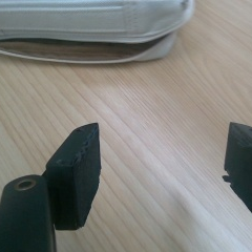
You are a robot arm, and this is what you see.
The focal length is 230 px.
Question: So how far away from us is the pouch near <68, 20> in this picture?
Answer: That's 191 mm.

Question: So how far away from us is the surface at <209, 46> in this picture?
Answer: That's 212 mm.

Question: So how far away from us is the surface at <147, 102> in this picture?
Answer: That's 188 mm.

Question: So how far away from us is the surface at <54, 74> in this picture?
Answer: That's 209 mm.

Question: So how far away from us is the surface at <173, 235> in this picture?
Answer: That's 142 mm.

